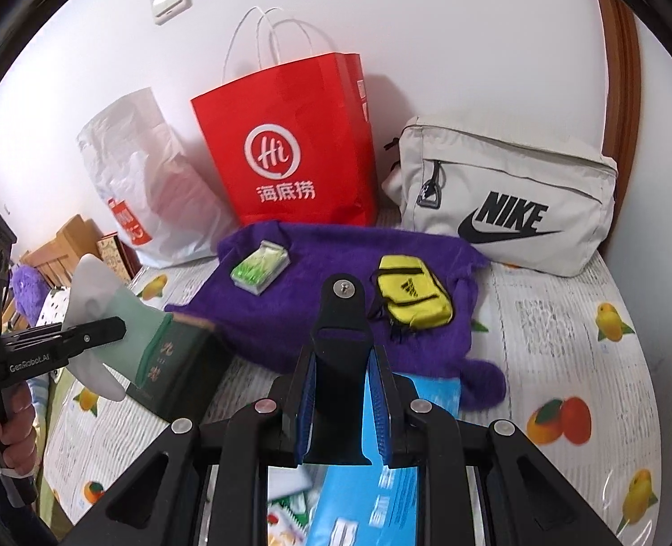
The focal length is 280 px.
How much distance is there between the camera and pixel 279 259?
0.382m

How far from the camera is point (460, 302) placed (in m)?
0.268

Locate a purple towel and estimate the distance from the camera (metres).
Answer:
[306, 296], 0.349 metres

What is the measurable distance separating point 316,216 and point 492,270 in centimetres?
26.4

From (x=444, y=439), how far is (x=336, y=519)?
0.135 meters

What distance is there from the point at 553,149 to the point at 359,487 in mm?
405

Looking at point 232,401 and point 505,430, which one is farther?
point 232,401

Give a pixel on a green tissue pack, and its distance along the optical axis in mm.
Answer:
(260, 267), 366 mm

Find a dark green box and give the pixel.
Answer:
[180, 368]

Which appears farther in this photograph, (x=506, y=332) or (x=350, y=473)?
(x=506, y=332)

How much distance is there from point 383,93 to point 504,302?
1.178 feet

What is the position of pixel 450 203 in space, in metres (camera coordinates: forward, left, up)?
(0.319, -0.144, 0.089)

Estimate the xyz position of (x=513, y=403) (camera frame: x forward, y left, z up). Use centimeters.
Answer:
(20.1, -16.8, -12.2)

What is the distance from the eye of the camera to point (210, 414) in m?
0.253

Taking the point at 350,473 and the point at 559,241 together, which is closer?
the point at 350,473

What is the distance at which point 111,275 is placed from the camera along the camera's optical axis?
17.9cm

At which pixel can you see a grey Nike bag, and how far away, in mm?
(511,198), 277 mm

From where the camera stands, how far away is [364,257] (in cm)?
38.1

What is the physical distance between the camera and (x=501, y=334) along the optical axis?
25.8 cm

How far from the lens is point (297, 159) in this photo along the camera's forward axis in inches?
13.66

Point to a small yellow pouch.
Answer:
[411, 299]

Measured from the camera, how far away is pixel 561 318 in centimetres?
24.9
